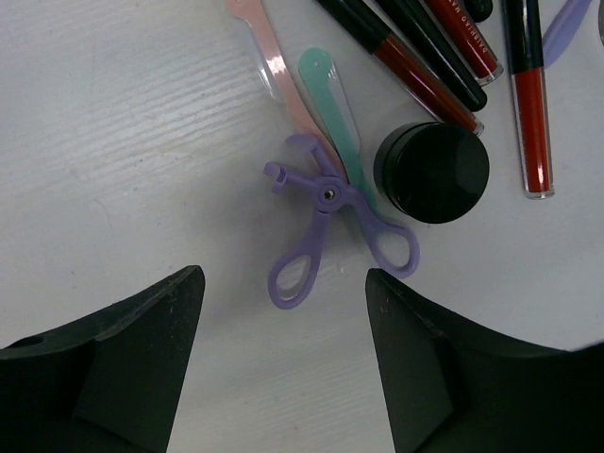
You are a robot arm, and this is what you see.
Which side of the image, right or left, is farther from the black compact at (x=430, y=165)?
left
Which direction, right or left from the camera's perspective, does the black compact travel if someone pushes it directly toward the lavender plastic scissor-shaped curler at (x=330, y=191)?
left
